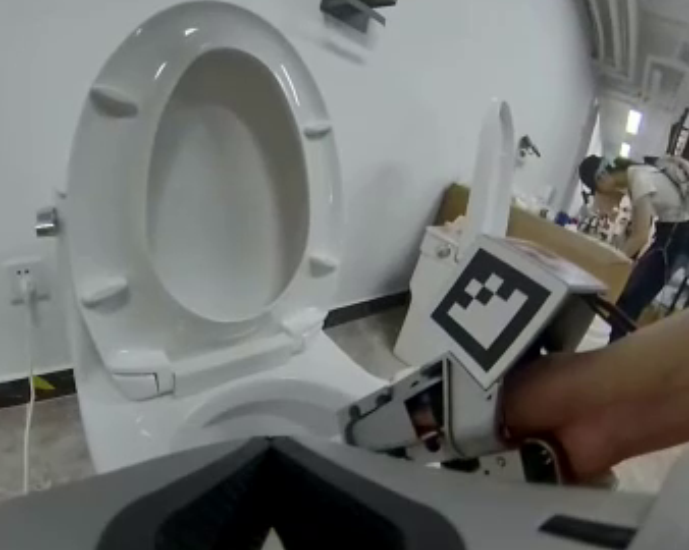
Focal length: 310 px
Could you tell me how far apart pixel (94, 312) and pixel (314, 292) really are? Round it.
0.29 meters.
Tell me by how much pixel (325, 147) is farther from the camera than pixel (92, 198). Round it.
0.20 meters.
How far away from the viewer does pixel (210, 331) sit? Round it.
0.32 meters.
